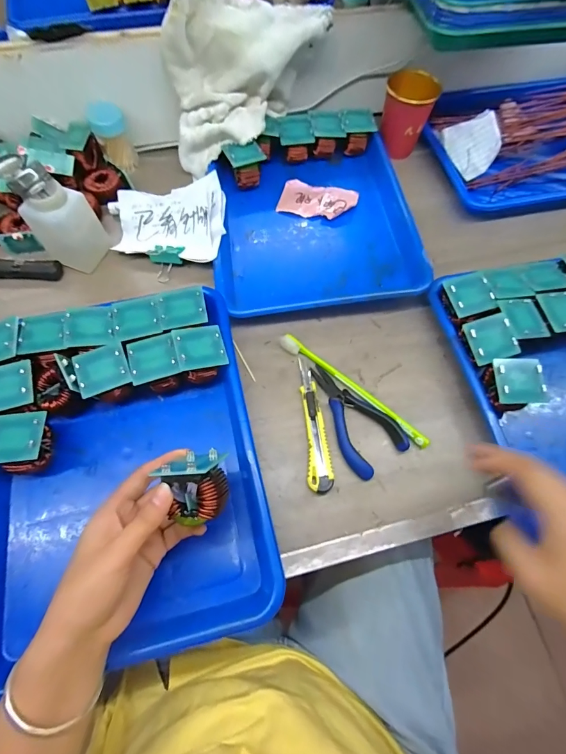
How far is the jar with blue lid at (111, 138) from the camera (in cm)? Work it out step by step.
Opposite edges: (98, 101), (130, 173)
Real size across the line of sight: about 10.6 cm
Apparent size = sqrt((130 - 98)^2 + (173 - 101)^2) = 79 px
Focal length: about 360 px
Distance = focal length * real size / apparent size = 360 * 10.6 / 79 = 48.3 cm
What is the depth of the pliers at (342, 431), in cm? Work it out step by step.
Opposite edges: (312, 366), (367, 481)
Real size across the line of sight: about 13.2 cm
Apparent size = sqrt((367 - 312)^2 + (481 - 366)^2) = 127 px
Distance = focal length * real size / apparent size = 360 * 13.2 / 127 = 37.4 cm
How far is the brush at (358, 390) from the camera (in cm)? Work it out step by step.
Opposite edges: (280, 337), (428, 445)
Real size across the line of sight: about 19.7 cm
Apparent size = sqrt((428 - 280)^2 + (445 - 337)^2) = 183 px
Distance = focal length * real size / apparent size = 360 * 19.7 / 183 = 38.8 cm
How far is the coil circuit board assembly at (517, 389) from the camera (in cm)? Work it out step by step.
Opposite edges: (482, 385), (545, 385)
Real size across the line of sight: about 6.4 cm
Apparent size = 545 - 482 = 63 px
Distance = focal length * real size / apparent size = 360 * 6.4 / 63 = 36.6 cm
